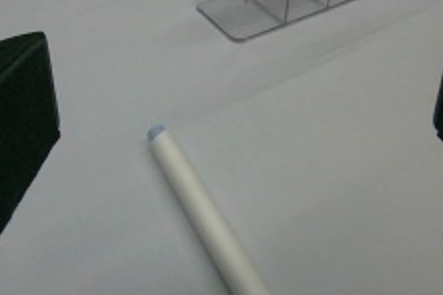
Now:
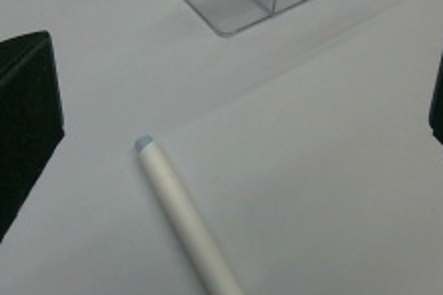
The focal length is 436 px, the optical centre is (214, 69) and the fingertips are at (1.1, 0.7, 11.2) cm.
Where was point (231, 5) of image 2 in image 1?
[244, 15]
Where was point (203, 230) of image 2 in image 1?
[217, 217]
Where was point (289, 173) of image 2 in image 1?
[302, 166]
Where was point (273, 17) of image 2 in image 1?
[285, 26]
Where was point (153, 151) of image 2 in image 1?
[165, 140]
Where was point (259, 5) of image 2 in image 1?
[271, 15]
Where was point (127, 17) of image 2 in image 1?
[141, 24]
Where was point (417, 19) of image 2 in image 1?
[426, 31]
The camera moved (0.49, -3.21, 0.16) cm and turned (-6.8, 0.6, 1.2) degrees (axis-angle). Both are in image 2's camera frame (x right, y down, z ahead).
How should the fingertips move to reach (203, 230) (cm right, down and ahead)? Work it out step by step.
In image 1: (217, 217)
Lens distortion: small
With the camera's turn undone = (217, 217) rotated by (6.8, -0.6, -1.2) degrees = (215, 161)
Shift in y = 161 - 230 = -69 px
Pixels from centre = 161 - 69 = 92 px
Depth = (focal length * move down - pixels from centre * move ahead) / shift = (436 * (-3.21) - 92 * 0.16) / (-69) = (-1399.56 - 14.72) / (-69) = -1414.28 / (-69) = 20.5 cm
Right of the camera = (x - centre x) * depth / focal length = (203 - 214) * 20.5 / 436 = -0.5 cm
Down from the camera = (y - centre y) * depth / focal length = (230 - 69) * 20.5 / 436 = 7.6 cm
From the fingertips = (right, down, depth) - fingertips = (-0.5, 7.6, 20.5) - (1.1, 0.7, 11.2) = (-1.6, 6.9, 9.3) cm
Would closing now pinch that exact spot? no
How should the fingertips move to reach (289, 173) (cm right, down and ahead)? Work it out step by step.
In image 1: (302, 166)
Lens distortion: small
With the camera's turn undone = (302, 166) rotated by (6.8, -0.6, -1.2) degrees = (297, 111)
Shift in y = 111 - 173 = -62 px
Pixels from centre = 111 - 69 = 42 px
Depth = (focal length * move down - pixels from centre * move ahead) / shift = (436 * (-3.21) - 42 * 0.16) / (-62) = (-1399.56 - 6.72) / (-62) = -1406.28 / (-62) = 22.7 cm
Right of the camera = (x - centre x) * depth / focal length = (289 - 214) * 22.7 / 436 = 3.9 cm
Down from the camera = (y - centre y) * depth / focal length = (173 - 69) * 22.7 / 436 = 5.4 cm
From the fingertips = (right, down, depth) - fingertips = (3.9, 5.4, 22.7) - (1.1, 0.7, 11.2) = (2.8, 4.7, 11.5) cm
Would closing now pinch that exact spot? no
